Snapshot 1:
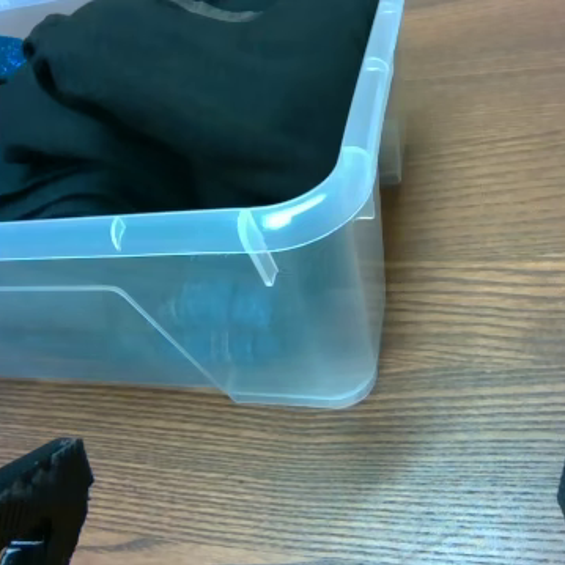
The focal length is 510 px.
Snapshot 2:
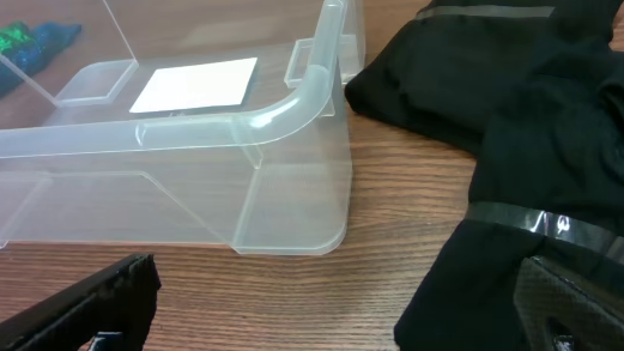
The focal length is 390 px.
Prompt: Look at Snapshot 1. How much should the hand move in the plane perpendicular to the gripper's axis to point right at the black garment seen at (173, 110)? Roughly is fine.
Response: 6 centimetres to the left, 5 centimetres up

